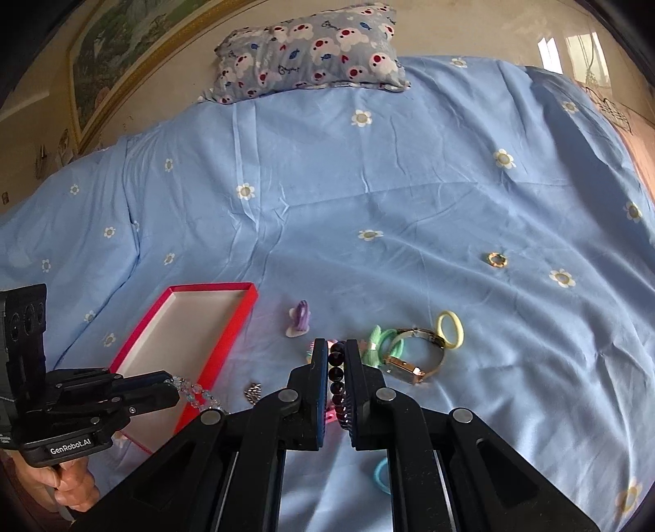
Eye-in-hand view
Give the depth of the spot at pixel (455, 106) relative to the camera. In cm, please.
40.9 centimetres

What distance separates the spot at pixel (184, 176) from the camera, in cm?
59.5 centimetres

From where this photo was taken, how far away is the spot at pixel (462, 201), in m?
0.417 metres

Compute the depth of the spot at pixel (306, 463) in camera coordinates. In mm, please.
168 millimetres

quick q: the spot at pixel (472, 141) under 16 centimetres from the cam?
nope

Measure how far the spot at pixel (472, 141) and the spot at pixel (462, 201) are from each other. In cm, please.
14.8 centimetres

